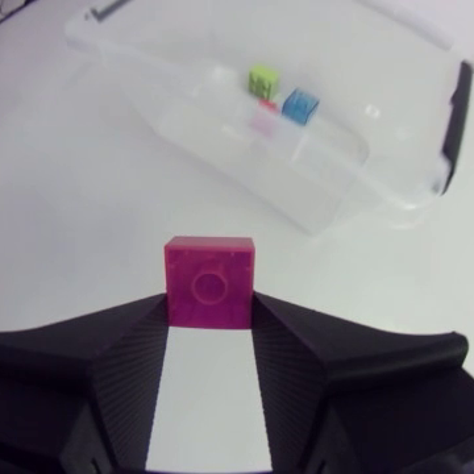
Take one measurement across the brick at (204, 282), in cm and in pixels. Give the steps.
Physical size ≈ 2.9 cm
Edge pixels: (166, 282), (253, 284)
Apparent size = √((253 − 166)² + (284 − 282)²) = 87 px
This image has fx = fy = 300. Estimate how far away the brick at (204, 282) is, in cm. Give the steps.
Distance from the camera = focal length × physical size / apparent size = 300 × 2.9 / 87 = 10.0 cm
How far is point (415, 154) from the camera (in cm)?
30.3
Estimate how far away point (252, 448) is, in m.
0.236
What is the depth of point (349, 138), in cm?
31.6
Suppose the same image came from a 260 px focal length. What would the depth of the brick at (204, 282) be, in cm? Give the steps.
Distance from the camera = focal length × physical size / apparent size = 260 × 2.9 / 87 = 8.7 cm
